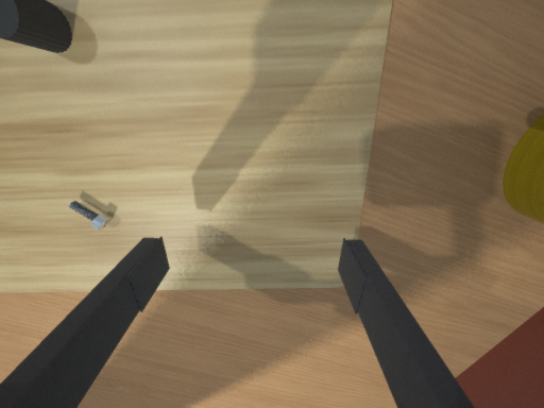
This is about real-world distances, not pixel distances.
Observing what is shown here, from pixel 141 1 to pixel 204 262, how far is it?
0.16 metres

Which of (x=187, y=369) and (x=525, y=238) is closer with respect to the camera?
(x=525, y=238)

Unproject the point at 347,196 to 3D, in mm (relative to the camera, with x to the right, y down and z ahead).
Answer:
(51, -5, 141)

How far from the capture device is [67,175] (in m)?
0.14

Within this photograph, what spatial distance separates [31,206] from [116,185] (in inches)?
2.64

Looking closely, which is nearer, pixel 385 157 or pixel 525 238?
pixel 385 157

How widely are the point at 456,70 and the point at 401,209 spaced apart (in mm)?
83

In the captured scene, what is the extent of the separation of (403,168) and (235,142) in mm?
107

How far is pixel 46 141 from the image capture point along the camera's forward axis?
0.13 meters

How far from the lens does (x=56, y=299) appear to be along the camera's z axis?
0.19 meters

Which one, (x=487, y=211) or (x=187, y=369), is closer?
(x=487, y=211)

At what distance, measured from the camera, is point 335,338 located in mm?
202

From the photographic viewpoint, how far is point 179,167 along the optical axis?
13.5 cm

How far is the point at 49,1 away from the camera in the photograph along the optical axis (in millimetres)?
103

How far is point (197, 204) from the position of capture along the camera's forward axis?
146mm

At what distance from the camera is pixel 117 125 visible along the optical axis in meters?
0.13

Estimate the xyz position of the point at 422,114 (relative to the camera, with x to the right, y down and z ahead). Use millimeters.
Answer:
(87, -52, 122)
